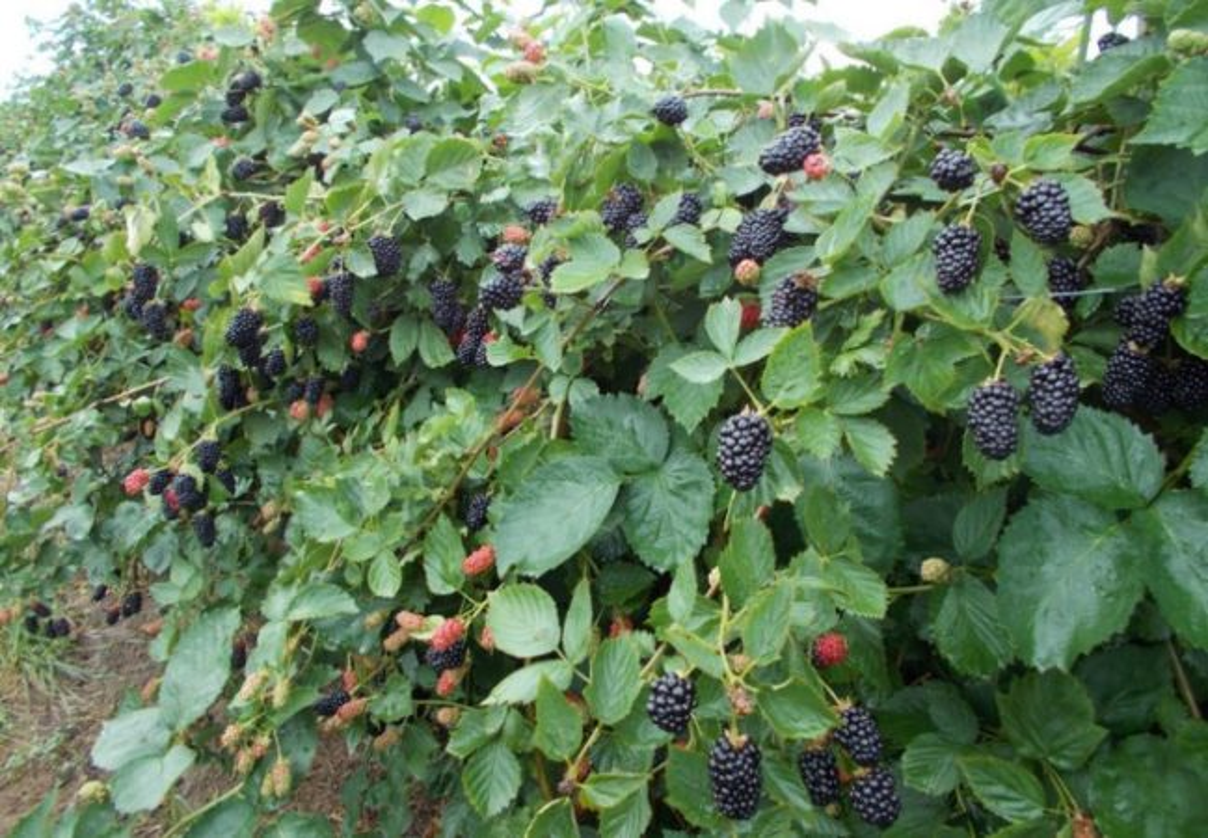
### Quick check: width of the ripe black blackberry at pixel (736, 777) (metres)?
Edge to edge, the ripe black blackberry at pixel (736, 777) spans 0.020 metres.

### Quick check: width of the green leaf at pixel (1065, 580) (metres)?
Edge to edge, the green leaf at pixel (1065, 580) spans 0.056 metres.

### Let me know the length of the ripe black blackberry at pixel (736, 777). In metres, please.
The real-world length of the ripe black blackberry at pixel (736, 777) comes to approximately 0.033 metres.

